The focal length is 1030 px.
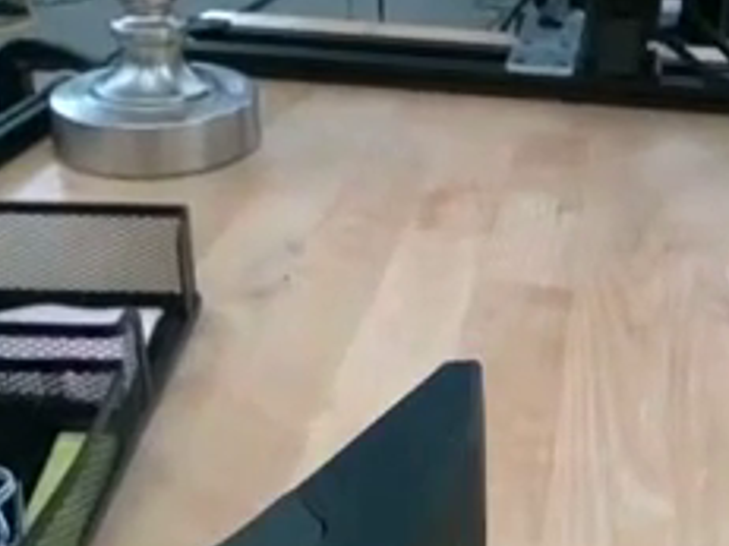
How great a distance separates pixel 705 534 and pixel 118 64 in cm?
46.4

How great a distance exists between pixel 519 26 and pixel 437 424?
0.79 m

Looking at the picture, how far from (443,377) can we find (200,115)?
0.55 m

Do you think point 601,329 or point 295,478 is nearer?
point 295,478

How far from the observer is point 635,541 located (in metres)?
0.34

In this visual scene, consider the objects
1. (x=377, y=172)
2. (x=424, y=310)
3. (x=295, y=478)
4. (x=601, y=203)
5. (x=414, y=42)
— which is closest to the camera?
(x=295, y=478)

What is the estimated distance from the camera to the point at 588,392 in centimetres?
42.2

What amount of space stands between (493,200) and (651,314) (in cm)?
14.5

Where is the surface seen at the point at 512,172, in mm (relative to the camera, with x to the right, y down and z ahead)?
(93, -63, 627)

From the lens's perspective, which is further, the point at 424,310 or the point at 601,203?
the point at 601,203

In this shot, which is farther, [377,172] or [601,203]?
[377,172]

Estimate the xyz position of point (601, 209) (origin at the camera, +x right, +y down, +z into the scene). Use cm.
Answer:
(13.6, -3.6, 57.3)

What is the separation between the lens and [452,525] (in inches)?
3.21

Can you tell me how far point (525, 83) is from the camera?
740mm

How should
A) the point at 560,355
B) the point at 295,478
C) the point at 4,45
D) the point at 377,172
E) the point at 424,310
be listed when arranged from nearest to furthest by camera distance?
the point at 295,478 → the point at 560,355 → the point at 424,310 → the point at 377,172 → the point at 4,45

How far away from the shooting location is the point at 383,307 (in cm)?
48.8

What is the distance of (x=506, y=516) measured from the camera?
1.180 ft

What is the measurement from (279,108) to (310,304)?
0.897 ft

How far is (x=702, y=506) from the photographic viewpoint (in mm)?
356

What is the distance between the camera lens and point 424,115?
71.5 centimetres

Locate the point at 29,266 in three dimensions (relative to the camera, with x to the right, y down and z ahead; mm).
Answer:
(-144, -4, 475)

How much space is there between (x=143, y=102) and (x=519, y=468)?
0.37 metres

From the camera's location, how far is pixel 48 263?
1.550ft
